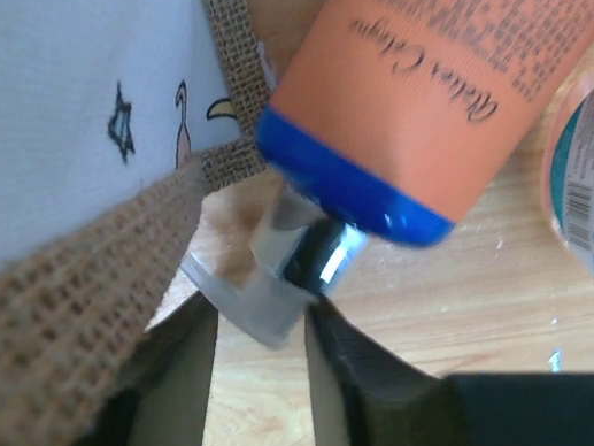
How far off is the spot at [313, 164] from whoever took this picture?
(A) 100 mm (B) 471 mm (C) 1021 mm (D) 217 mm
(A)

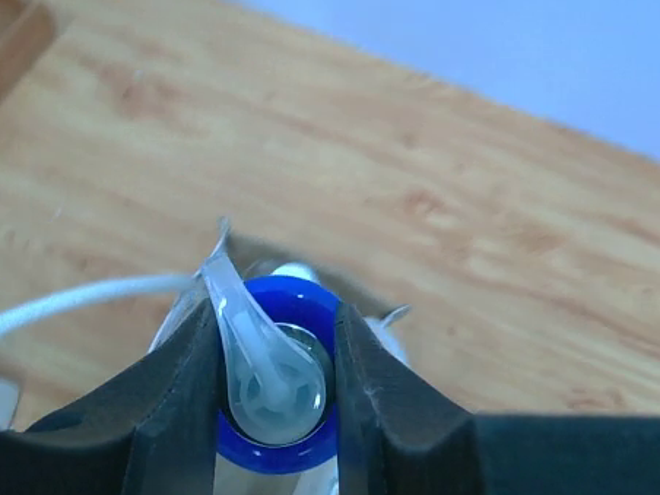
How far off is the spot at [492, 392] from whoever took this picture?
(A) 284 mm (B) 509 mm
(B)

